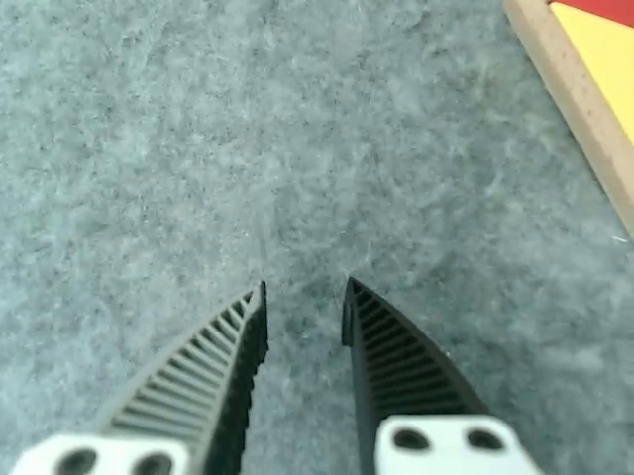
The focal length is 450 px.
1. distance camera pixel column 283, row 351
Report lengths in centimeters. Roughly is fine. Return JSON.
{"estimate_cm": 15}
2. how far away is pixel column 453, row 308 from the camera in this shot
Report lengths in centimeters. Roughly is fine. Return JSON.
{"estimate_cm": 15}
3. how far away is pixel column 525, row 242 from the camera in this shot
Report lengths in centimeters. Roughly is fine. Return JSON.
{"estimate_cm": 15}
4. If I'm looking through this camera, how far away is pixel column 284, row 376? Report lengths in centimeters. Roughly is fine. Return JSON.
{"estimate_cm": 15}
